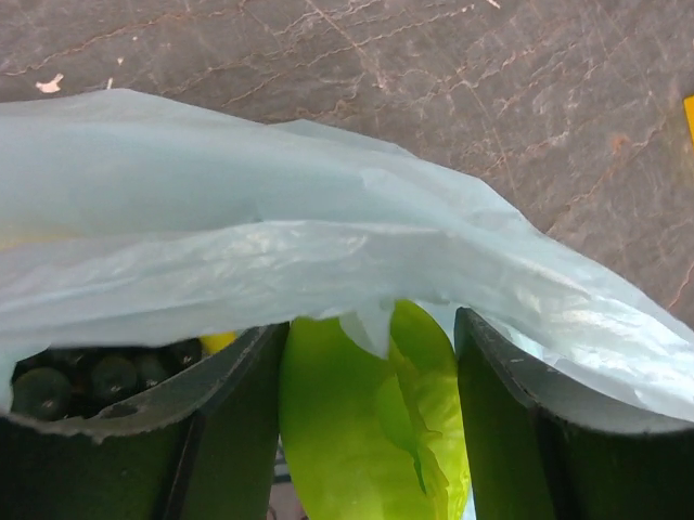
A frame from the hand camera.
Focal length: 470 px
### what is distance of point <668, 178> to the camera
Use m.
0.355 meters.

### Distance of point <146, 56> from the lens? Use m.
0.226 meters.

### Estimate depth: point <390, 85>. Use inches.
10.6 inches.

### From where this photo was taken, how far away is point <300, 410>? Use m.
0.122 meters.

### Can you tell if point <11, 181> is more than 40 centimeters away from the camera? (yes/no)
No.

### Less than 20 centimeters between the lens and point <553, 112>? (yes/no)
No.

